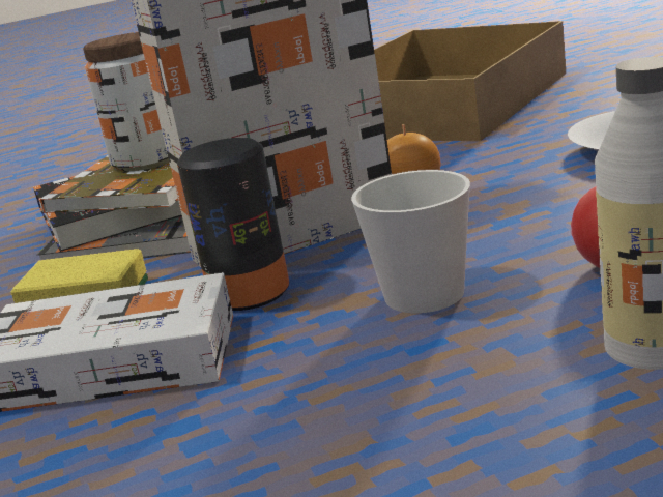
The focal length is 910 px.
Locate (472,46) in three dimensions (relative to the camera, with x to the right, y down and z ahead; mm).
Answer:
(198, -283, 1281)

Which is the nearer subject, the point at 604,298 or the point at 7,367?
the point at 604,298

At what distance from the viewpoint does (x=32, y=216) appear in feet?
3.353

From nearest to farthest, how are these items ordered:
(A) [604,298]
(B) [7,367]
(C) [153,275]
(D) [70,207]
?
(A) [604,298]
(B) [7,367]
(C) [153,275]
(D) [70,207]

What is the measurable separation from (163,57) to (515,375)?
36.1 cm

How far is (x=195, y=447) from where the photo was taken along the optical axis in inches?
21.36

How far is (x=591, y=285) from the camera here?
65.4 centimetres

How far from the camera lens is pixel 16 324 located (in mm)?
658

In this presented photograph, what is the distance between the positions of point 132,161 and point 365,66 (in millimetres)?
268

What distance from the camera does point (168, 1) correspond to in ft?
2.278

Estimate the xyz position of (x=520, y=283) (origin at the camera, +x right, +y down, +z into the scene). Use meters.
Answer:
(0.139, 0.026, 0.675)

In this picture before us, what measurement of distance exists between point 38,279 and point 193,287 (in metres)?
0.168

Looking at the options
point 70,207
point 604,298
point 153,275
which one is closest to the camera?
point 604,298

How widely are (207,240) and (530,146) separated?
0.425 m

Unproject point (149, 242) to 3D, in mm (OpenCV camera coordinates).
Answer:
(-168, -5, 842)

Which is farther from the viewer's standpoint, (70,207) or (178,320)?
(70,207)

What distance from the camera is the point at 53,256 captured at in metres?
0.855

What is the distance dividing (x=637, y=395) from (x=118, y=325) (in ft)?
1.113

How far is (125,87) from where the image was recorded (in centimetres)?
87.8

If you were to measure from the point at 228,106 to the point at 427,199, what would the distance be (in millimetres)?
181

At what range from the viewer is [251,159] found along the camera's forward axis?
2.196 ft

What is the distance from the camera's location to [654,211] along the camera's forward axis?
50.4cm
